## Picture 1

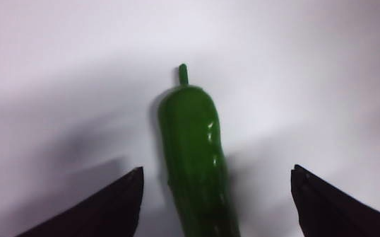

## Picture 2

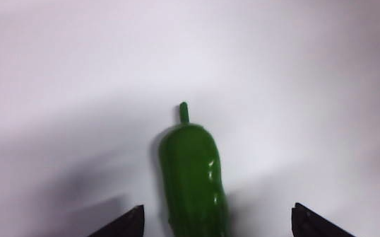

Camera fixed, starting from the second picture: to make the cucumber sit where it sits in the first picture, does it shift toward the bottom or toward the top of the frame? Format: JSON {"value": "toward the top"}
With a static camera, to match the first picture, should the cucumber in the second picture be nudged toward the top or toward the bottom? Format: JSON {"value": "toward the top"}
